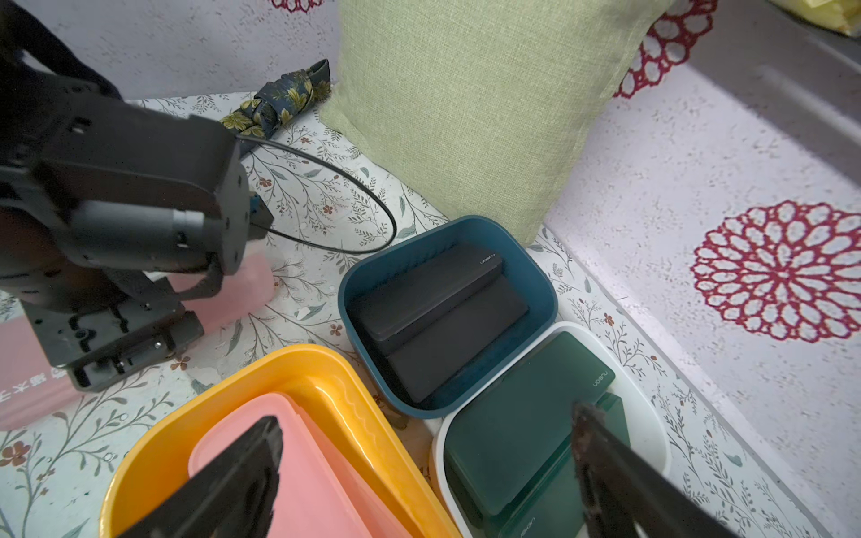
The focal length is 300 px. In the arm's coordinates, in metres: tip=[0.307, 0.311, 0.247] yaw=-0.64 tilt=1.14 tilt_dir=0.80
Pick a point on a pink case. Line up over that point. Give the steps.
Pink case: pixel (312, 510)
Spot straight below the gripper: (363, 482)
Offset right in the image ≈ -0.035 m
Offset up in the image ≈ -0.017 m
Image right, in the arm's axes = (cos(yaw), sin(yaw)) = (cos(-0.64), sin(-0.64)) = (0.802, -0.597)
Image up, in the arm's axes = (-sin(yaw), cos(yaw)) = (0.597, 0.802)
Move = offset right × image right + offset up × image up = -0.035 × (0.802, -0.597) + (-0.017) × (0.597, 0.802) = (-0.038, 0.007) m
New position = tip + move = (0.307, 0.311) + (-0.038, 0.007) = (0.269, 0.318) m
Distance to move = √((-0.038)² + 0.007²) = 0.039 m
Lined up before the move (within 0.02 m)? 0.039 ≥ 0.02, so no
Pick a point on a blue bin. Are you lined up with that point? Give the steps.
Blue bin: pixel (476, 230)
Spot straight below the gripper: (363, 482)
Offset right in the image ≈ 0.119 m
Offset up in the image ≈ 0.276 m
Image right, in the arm's axes = (cos(yaw), sin(yaw)) = (cos(-0.64), sin(-0.64)) = (0.802, -0.597)
Image up, in the arm's axes = (-sin(yaw), cos(yaw)) = (0.597, 0.802)
Move = offset right × image right + offset up × image up = 0.119 × (0.802, -0.597) + 0.276 × (0.597, 0.802) = (0.260, 0.150) m
New position = tip + move = (0.307, 0.311) + (0.260, 0.150) = (0.567, 0.461) m
Distance to move = √(0.260² + 0.150²) = 0.300 m
Lined up (within 0.02 m)? 0.300 ≥ 0.02, so no
